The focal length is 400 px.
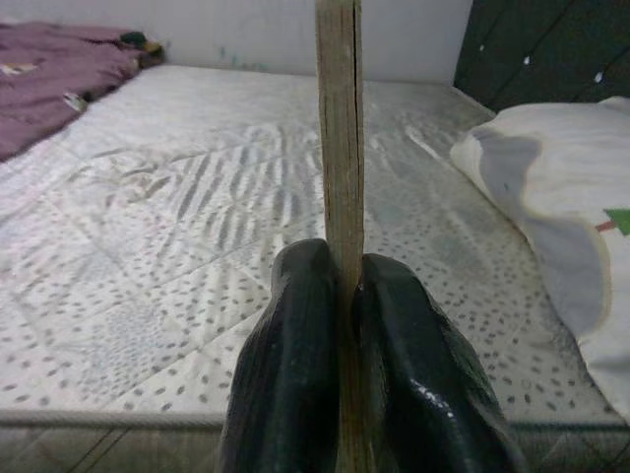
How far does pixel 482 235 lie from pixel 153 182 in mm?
528

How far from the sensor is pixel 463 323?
0.432 m

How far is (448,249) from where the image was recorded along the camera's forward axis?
55.7cm

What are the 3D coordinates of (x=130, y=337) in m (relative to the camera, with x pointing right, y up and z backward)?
(-0.179, -0.096, -0.378)

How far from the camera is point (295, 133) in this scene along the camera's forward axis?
0.896 meters

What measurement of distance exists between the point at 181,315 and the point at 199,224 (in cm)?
18.0

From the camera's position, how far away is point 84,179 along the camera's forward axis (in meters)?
0.638

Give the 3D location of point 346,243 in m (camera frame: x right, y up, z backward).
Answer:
(0.006, -0.002, -0.091)

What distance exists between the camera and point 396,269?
0.269ft

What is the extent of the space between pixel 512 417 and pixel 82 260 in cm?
48.1

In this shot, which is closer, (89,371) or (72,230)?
(89,371)

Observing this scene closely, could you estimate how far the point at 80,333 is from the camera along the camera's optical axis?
378 mm

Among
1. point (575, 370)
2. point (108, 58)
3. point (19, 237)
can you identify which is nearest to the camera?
point (575, 370)

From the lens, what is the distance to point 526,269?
53.7cm

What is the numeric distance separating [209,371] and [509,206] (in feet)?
1.607

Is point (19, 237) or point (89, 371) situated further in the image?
point (19, 237)

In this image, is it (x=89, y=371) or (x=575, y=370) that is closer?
(x=89, y=371)

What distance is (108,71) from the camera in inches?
42.87

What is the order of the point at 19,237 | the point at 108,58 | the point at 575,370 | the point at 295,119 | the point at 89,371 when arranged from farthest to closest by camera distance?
1. the point at 108,58
2. the point at 295,119
3. the point at 19,237
4. the point at 575,370
5. the point at 89,371

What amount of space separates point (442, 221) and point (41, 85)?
971 mm

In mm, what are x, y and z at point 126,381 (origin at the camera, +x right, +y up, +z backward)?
(-164, -124, -340)

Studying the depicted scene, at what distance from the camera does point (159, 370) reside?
0.352m

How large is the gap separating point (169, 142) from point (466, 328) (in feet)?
2.141
